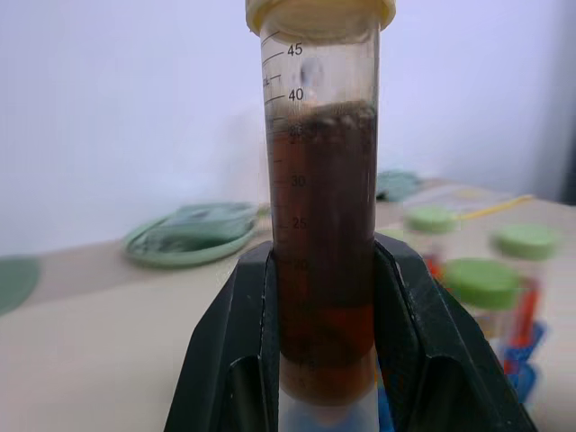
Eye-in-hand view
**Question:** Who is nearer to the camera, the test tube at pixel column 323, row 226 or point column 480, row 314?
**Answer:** The test tube at pixel column 323, row 226.

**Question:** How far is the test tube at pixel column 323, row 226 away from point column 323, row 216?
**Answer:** 0.1 inches.

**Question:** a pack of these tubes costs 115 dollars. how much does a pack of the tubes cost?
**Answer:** a pack costs 115 dollars.

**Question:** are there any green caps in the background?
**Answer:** yes, there are several green caps on the right side.

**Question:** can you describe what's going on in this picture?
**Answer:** a black gripper is holding up a clear tube with dark reddish-brown contents in front of the camera. behind it is a pale table with some green-capped containers on the right and a green dish-like item further back. the background is blurry, with a plain light wall behind the table.

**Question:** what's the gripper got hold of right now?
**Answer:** it's holding a clear graduated tube with dark reddish-brown contents.

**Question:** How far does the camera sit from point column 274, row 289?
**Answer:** 3.2 inches.

